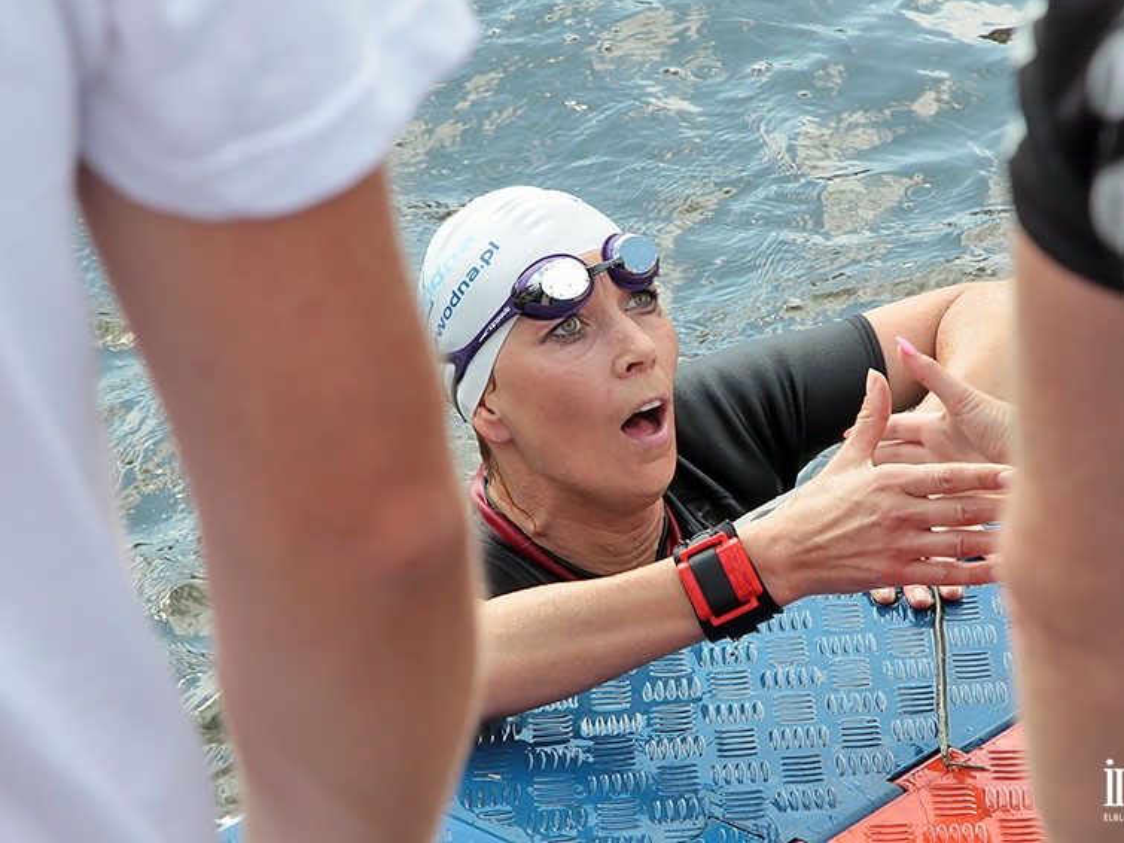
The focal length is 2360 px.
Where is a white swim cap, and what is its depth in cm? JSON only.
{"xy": [493, 271], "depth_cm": 187.9}
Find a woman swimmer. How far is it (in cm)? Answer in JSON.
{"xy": [679, 450], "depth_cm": 201.9}
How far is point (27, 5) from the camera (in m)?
0.897
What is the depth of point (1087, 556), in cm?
97.0
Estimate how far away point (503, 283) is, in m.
1.872
